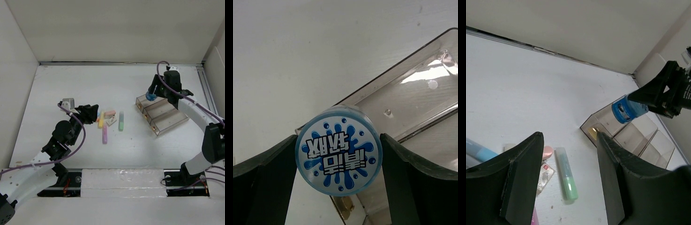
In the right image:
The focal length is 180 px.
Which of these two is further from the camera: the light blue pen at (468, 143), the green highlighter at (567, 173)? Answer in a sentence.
For the light blue pen at (468, 143) versus the green highlighter at (567, 173), the deeper object is the green highlighter.
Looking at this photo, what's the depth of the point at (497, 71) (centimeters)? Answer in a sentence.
The distance between the lens and the point at (497, 71) is 49 centimeters.
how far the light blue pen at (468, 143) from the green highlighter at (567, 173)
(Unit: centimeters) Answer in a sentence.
The distance of the light blue pen at (468, 143) from the green highlighter at (567, 173) is about 20 centimeters.
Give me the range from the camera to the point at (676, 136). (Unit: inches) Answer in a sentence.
The range from the camera to the point at (676, 136) is 31 inches.
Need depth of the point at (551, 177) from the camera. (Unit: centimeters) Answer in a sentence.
Along the camera's viewing axis, the point at (551, 177) is 38 centimeters out.
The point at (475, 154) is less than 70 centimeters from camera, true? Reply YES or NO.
YES
